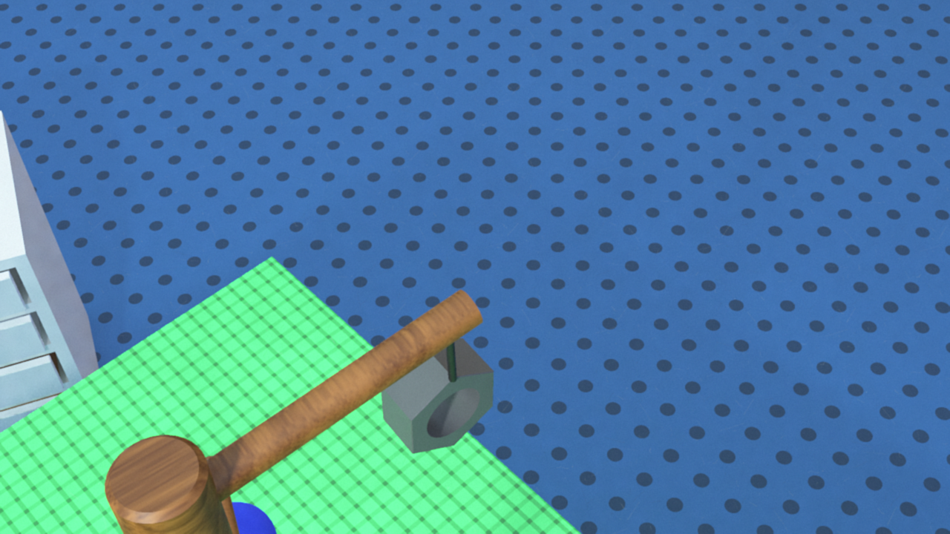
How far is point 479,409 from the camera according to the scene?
40.4 centimetres

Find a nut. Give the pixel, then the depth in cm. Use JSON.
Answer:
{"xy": [430, 391], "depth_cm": 38.3}

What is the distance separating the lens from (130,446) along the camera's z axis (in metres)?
0.328

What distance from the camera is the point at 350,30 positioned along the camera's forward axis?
234.9 centimetres

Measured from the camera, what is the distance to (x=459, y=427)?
404mm

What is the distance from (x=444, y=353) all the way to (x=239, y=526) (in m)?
0.234

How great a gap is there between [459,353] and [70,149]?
1.907 m

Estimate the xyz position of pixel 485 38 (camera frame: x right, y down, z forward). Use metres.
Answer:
(0.020, -0.425, 2.320)

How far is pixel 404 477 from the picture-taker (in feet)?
2.960

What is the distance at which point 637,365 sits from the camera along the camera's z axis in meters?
1.817

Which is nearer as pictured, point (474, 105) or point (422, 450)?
point (422, 450)

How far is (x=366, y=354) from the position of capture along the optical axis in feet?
1.154

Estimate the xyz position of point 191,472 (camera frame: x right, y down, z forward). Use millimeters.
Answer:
(-73, 53, 322)

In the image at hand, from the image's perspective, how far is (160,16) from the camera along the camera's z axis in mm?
2393

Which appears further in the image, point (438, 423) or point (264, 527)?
point (264, 527)

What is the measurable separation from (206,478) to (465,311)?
8.6cm

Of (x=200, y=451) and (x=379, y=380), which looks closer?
(x=200, y=451)

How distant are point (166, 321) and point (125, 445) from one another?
99.4cm
